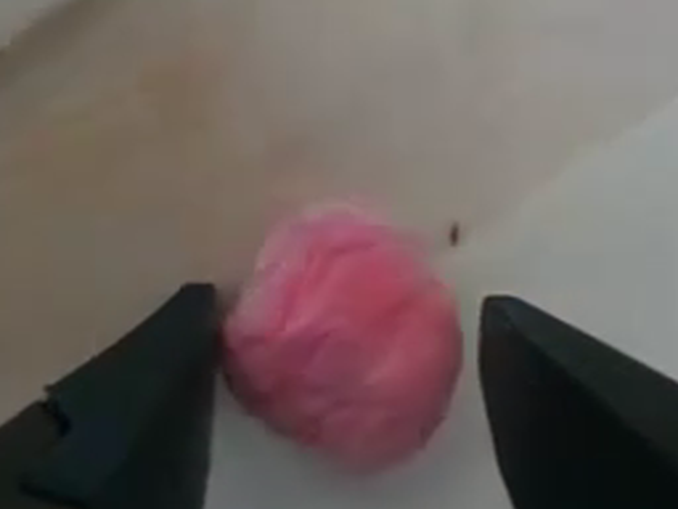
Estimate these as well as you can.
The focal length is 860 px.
The fuzzy pink berry measures 2.7 cm across.
Relative to the camera, the fuzzy pink berry sits at a depth of 8.9 cm.
